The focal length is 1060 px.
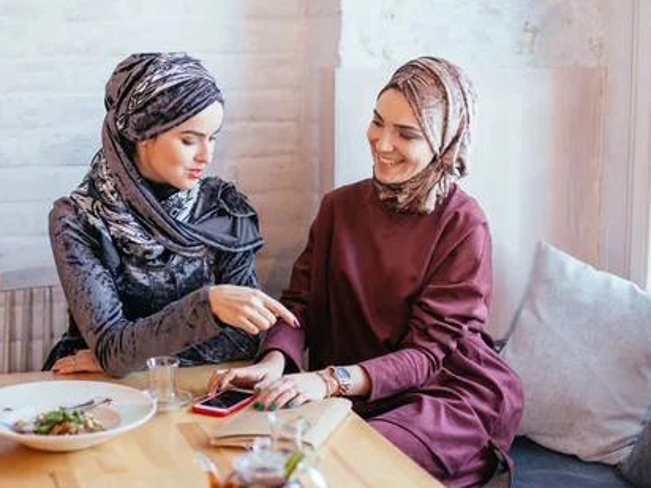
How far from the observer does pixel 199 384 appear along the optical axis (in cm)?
209

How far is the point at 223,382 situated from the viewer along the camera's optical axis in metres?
2.00

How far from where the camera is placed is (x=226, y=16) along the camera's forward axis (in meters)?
2.78

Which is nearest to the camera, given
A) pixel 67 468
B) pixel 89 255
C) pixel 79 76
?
pixel 67 468

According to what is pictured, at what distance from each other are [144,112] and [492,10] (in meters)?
1.05

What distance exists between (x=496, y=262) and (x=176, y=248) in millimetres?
866

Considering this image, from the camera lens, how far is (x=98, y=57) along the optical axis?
8.80 ft

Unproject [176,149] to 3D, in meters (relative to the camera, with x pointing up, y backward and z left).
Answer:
(0.20, -2.21, 0.31)

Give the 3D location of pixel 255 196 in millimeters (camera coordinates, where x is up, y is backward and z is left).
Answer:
(129, -2878, 191)

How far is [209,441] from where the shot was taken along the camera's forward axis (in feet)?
5.77

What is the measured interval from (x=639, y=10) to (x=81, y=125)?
4.70 feet

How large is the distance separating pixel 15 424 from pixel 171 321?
401 millimetres

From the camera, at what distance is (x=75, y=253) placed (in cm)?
219

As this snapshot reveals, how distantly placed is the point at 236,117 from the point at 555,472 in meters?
1.23

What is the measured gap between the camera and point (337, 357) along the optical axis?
2379 mm

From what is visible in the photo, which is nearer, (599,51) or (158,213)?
(158,213)

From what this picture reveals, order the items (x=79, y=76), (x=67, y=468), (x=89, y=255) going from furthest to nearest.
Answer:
(x=79, y=76) → (x=89, y=255) → (x=67, y=468)

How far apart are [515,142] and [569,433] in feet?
2.64

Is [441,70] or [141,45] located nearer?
[441,70]

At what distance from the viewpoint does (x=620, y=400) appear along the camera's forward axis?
2.33 meters

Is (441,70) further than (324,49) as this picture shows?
No

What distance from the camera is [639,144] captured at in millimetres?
2729

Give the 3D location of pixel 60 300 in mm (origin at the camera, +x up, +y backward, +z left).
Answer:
(-148, -2729, 688)
